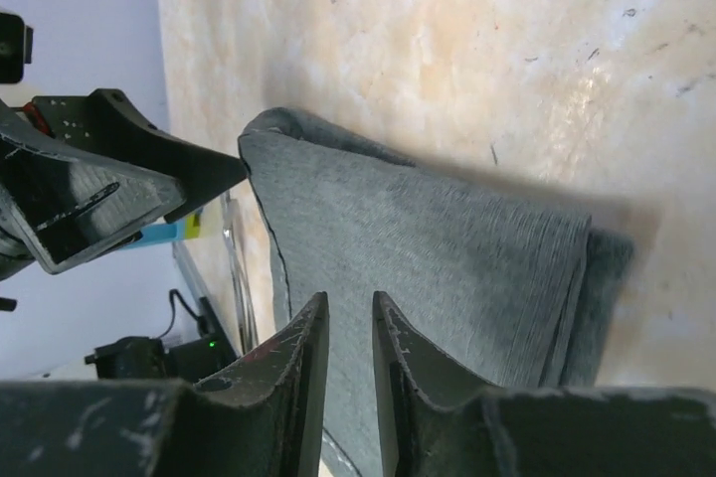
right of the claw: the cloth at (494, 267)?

Yes

